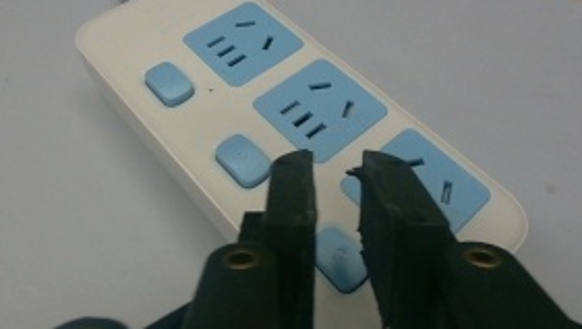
the surface at 50,172 distance from the power strip seen at 295,133: 9.8 centimetres.
lens-to-surface at 50,172 distance: 17.3 centimetres.
the power strip seen at 295,133 z distance from camera: 14.6 centimetres.
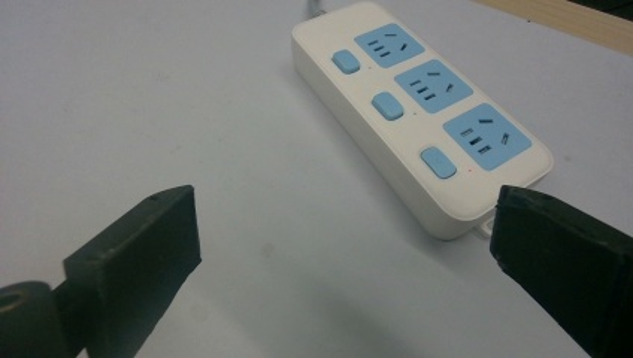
the power strip seen at 417,112 distance from the surface at 133,343: 16.0 centimetres.
lens-to-power strip seen at 417,112 distance: 17.7 centimetres.
the surface at 218,137 z distance from camera: 20.6 centimetres.
